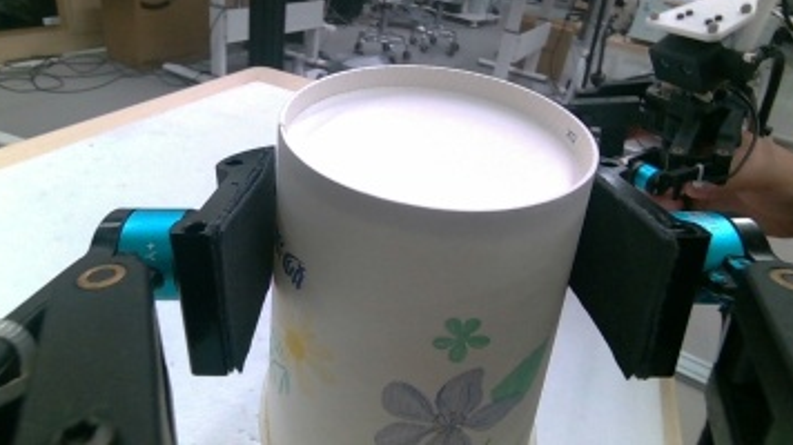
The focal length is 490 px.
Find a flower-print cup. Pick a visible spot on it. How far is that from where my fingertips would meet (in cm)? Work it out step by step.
Where the fingertips would meet: pixel (413, 209), depth ≈ 11.4 cm
Flower-print cup: pixel (435, 163), depth ≈ 8.8 cm
Ahead = object depth - fingertip depth = 8.8 - 11.4 = -2.6 cm
Right of the fingertips ≈ 0.2 cm
Down from the fingertips ≈ -1.0 cm
Total distance = √(ahead² + right² + down²) = √((-2.6)² + 0.2² + (-1.0)²) = 2.8 cm
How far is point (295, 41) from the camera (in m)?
2.984
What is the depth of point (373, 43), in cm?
351.0
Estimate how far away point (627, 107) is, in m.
0.338
